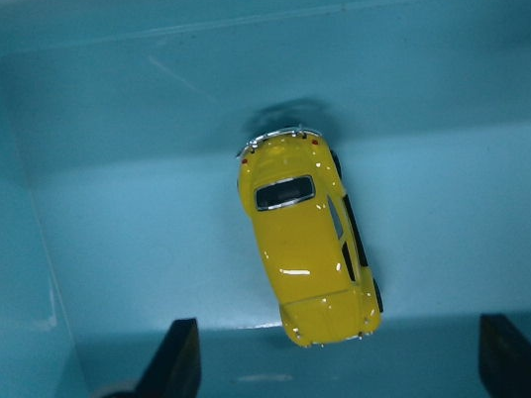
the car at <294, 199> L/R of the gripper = left
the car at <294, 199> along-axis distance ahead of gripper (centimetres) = 3.7
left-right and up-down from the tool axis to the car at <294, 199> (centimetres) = 1.5 left / 3.9 up
